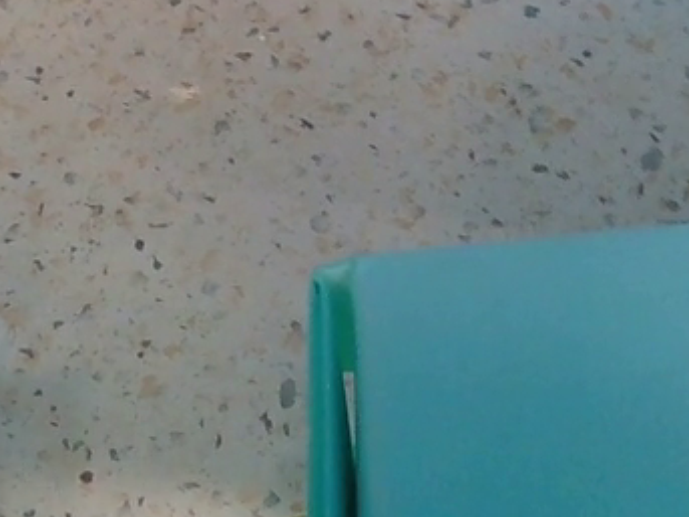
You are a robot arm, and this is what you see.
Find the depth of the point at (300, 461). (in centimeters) 14.7 centimeters
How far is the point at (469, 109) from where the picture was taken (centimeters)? 15.8 centimeters
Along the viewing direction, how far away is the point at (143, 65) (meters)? 0.162 meters
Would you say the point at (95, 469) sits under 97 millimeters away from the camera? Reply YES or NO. NO
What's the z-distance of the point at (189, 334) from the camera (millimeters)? 152 millimeters
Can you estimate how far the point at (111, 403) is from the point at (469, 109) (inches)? 3.6 inches
